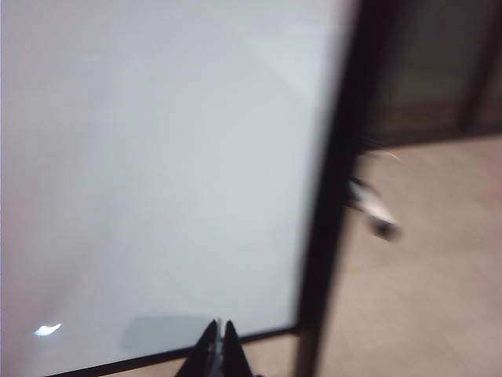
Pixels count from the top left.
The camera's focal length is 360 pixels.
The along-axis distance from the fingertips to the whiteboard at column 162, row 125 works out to 172 millimetres.
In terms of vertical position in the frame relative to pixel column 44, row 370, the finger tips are further up.
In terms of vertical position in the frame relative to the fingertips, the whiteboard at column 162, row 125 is further up.
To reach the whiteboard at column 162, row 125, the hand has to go left.
